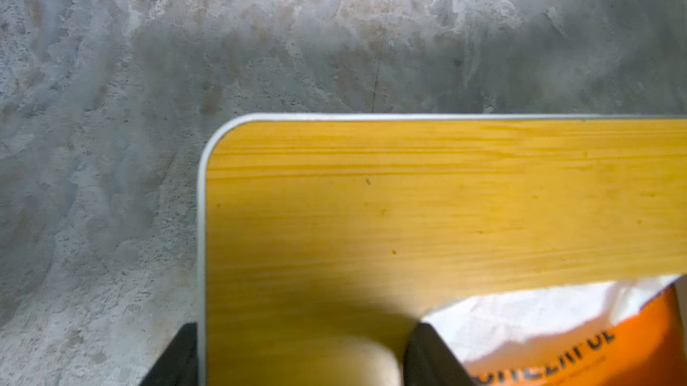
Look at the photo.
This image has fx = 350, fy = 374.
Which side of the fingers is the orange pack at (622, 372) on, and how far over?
93 mm right.
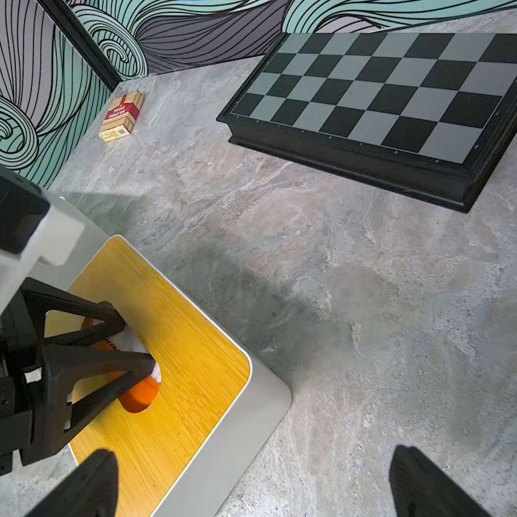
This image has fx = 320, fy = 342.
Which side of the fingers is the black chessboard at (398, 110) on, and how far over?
136 mm right.
